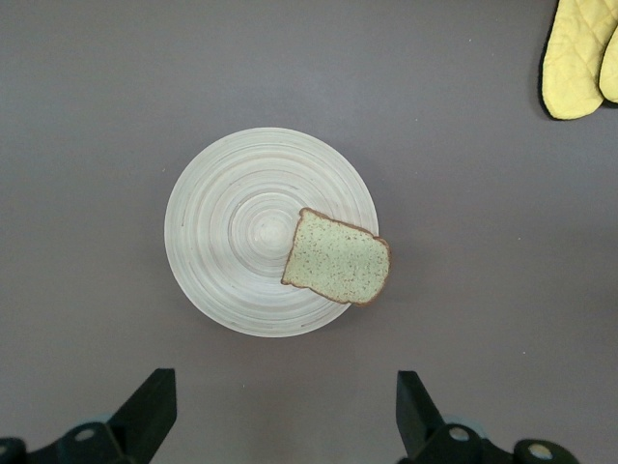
Checking: how far is the bread from my camera right now? (Unit: metres)
0.523 meters

Can you tell how far the plate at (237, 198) is from the camera? (Unit: metres)
0.540 meters

The gripper should point straight at the plate. How far must it move in each in-plane direction? (Unit: metres)
left: 0.098 meters / up: 0.083 meters

How far does the bread sit to either side of the jaws? (Unit: metres)
right: 0.046 meters

